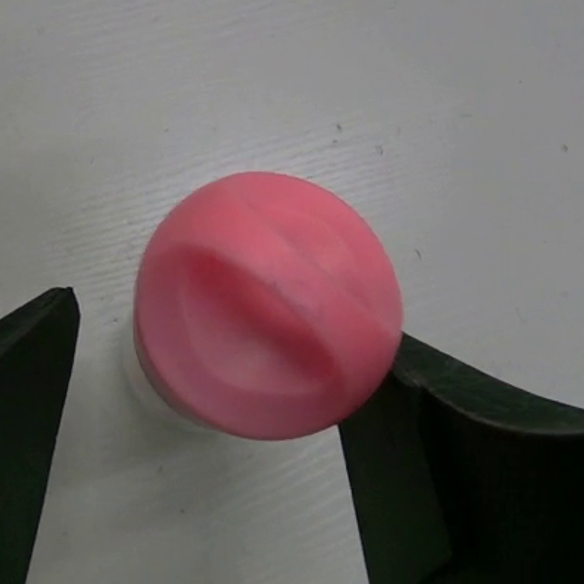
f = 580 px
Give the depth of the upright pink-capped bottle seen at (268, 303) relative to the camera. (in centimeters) I'd say 7.5 cm.
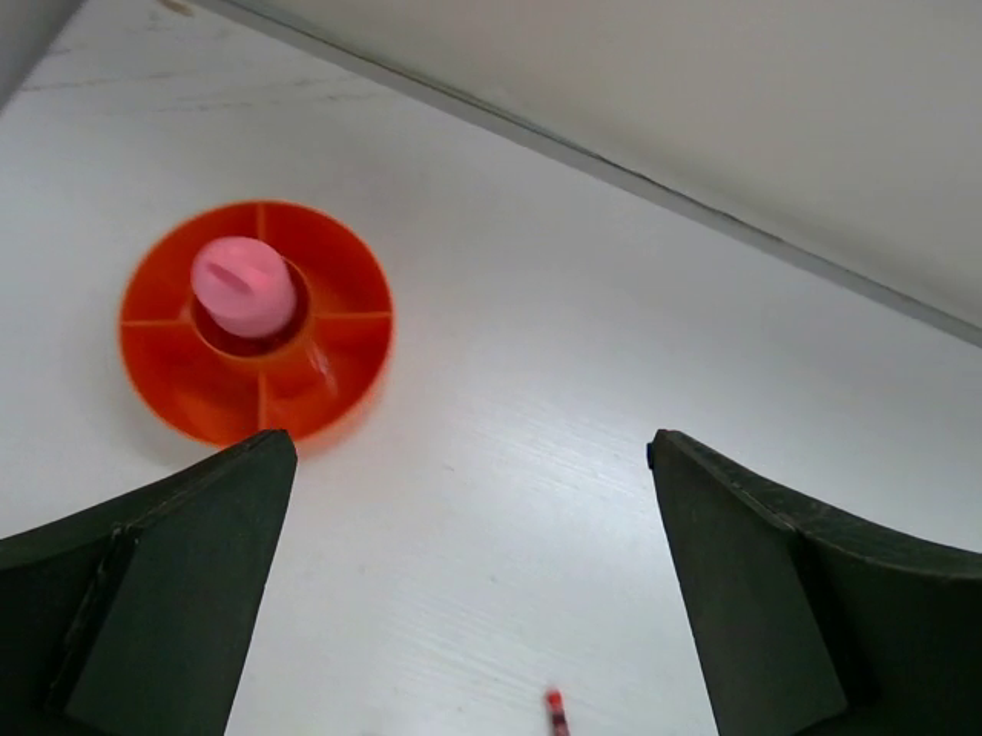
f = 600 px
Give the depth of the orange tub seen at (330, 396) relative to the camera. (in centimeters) I'd say 36.8 cm.
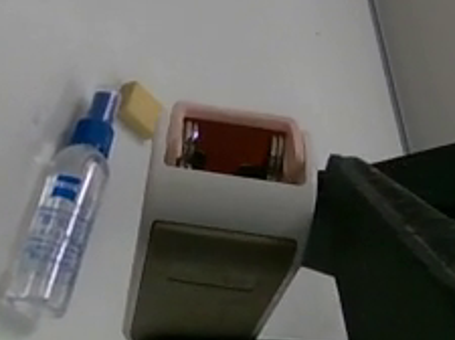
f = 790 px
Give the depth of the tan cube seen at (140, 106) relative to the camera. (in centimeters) I'd say 48.6 cm.
